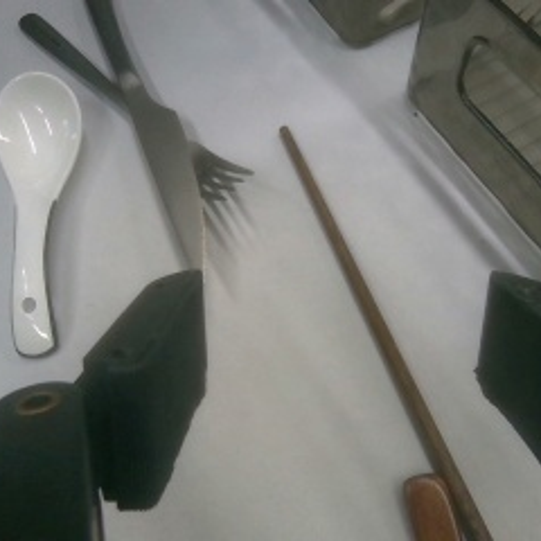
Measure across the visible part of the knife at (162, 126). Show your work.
True size ≈ 2.0 cm
Endpoints: (138, 136), (178, 121)
Size in the image = √((178 − 138)² + (136 − 121)²) = 43 px
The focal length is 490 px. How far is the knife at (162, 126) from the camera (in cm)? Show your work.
Distance from the camera = focal length × true size ÷ size in the image = 490 × 2.0 ÷ 43 = 22.8 cm
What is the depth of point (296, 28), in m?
0.266
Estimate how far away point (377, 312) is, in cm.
20.0
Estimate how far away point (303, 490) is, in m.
0.176
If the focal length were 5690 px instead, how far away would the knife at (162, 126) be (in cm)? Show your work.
Distance from the camera = focal length × true size ÷ size in the image = 5690 × 2.0 ÷ 43 = 264.7 cm
